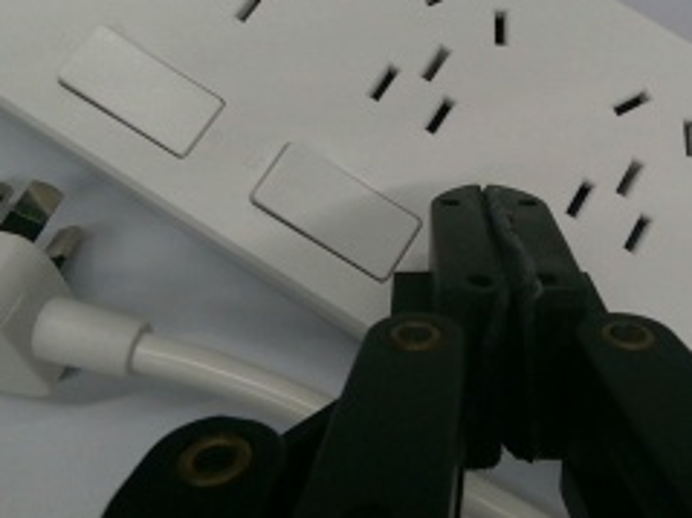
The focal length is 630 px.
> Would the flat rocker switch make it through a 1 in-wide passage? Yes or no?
Yes
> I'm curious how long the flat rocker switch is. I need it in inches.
About 1.1 in
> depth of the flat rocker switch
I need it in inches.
About 4.5 in
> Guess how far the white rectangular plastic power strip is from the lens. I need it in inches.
About 4.8 in
